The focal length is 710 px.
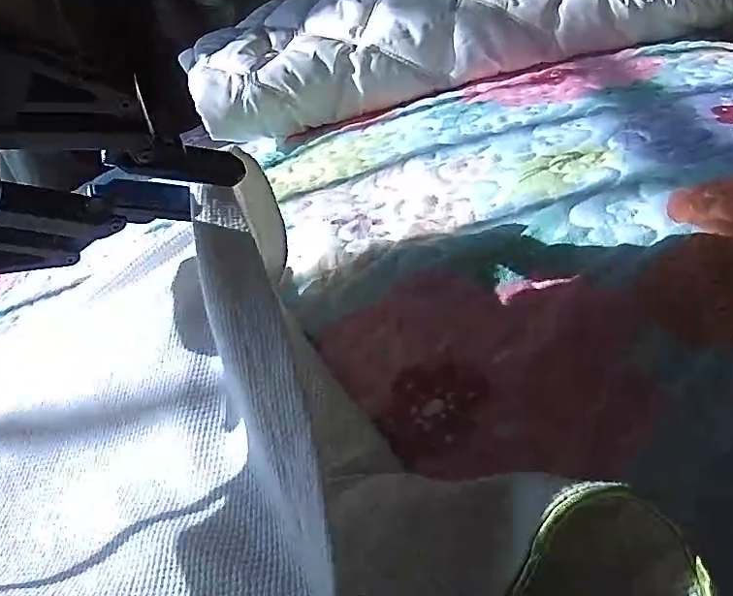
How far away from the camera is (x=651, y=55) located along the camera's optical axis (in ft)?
1.66

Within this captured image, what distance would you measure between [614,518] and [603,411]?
0.07 metres

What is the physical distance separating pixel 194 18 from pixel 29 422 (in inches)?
36.82

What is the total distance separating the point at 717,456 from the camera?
7.19 inches

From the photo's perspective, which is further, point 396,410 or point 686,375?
point 396,410

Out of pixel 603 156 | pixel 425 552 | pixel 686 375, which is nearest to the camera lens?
pixel 425 552

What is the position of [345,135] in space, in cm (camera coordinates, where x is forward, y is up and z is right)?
(57.5, 13.2, -1.6)

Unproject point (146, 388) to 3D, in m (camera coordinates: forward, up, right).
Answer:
(0.274, -0.034, -0.086)

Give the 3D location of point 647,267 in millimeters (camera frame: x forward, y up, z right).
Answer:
(257, 15, 104)

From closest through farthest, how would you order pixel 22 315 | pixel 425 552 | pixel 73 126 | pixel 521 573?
pixel 521 573 < pixel 425 552 < pixel 73 126 < pixel 22 315

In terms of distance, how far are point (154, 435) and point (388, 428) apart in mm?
85

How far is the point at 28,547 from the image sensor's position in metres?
0.23

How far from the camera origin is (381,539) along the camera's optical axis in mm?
177

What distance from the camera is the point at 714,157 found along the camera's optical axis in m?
0.32

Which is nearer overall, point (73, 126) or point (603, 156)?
point (73, 126)

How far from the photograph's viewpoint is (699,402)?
0.20 metres

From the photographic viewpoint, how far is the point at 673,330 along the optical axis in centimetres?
22.7

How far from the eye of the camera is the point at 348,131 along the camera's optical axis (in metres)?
0.58

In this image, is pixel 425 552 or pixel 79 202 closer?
pixel 425 552

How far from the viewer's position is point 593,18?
0.54m

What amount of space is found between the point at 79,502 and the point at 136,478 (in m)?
0.02

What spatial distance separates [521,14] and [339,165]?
0.20 m

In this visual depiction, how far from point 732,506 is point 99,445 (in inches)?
8.65
